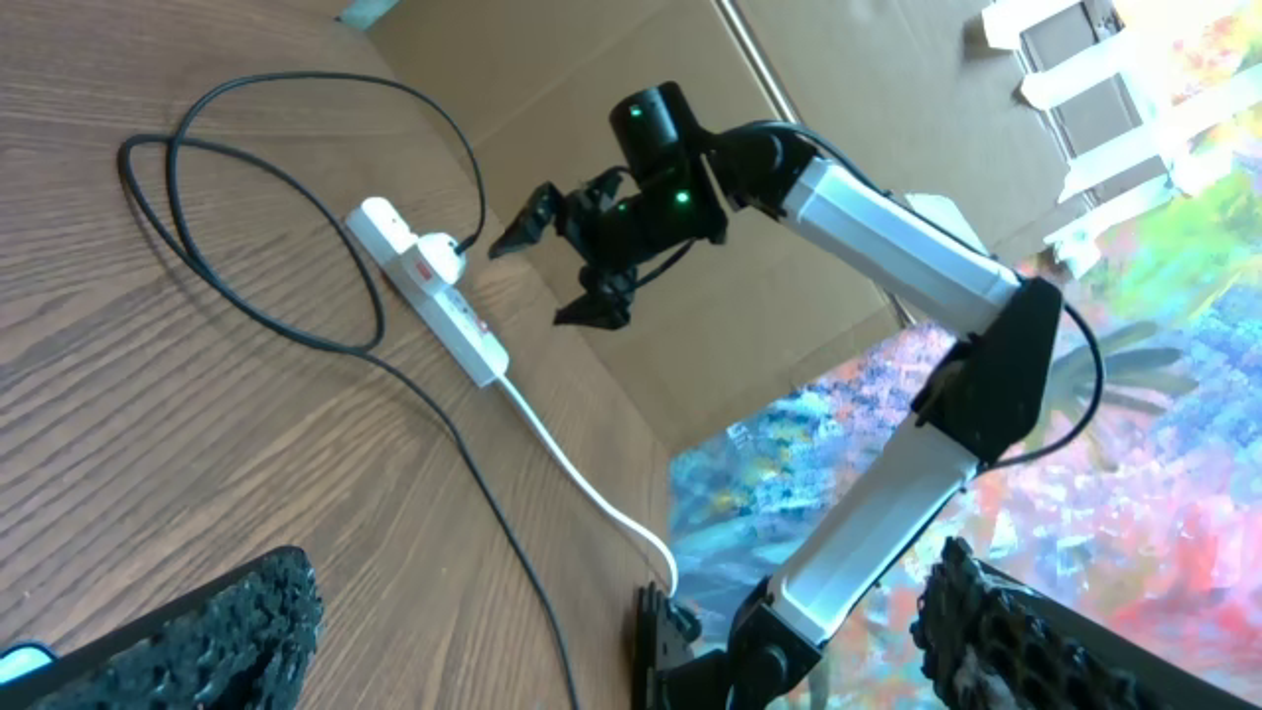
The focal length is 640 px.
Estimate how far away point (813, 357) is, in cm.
102.8
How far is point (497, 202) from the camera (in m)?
0.977
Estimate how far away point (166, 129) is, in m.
0.442
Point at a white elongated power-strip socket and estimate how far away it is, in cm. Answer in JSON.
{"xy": [419, 259], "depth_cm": 57.6}
